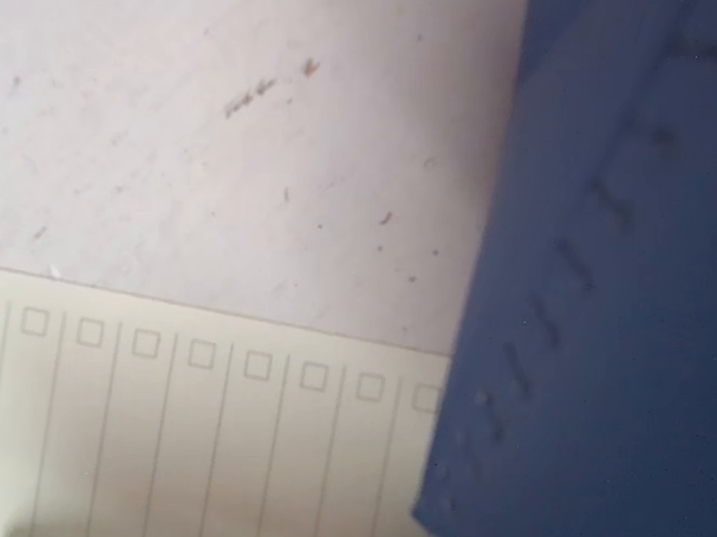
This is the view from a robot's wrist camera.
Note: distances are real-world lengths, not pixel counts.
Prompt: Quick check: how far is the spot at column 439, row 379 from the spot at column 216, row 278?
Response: roughly 4.3 centimeters

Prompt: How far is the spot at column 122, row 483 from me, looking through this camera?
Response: roughly 9.2 centimeters

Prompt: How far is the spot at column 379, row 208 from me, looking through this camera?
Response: roughly 9.9 centimeters

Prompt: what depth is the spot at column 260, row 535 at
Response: roughly 9.8 centimeters

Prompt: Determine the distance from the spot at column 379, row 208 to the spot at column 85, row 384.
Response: roughly 6.0 centimeters

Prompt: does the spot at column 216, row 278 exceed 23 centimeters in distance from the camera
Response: no

